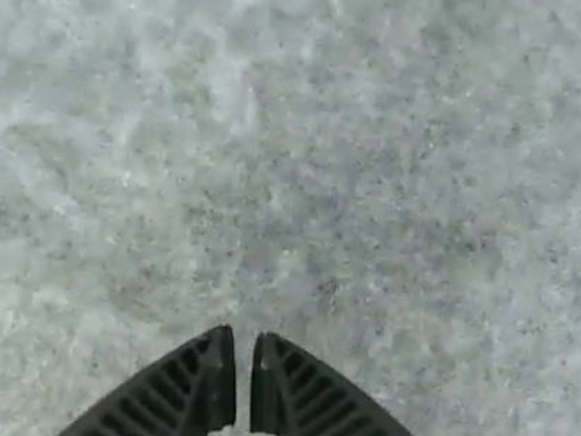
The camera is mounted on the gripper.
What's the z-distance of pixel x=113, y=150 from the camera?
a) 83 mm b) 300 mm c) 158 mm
c
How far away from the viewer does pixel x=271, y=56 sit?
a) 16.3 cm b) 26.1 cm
a
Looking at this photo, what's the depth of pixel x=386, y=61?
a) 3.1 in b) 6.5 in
b
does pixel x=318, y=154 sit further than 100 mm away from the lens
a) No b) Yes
b
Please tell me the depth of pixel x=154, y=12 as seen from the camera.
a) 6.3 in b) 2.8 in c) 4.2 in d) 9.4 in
a
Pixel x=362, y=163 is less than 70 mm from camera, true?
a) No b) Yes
a
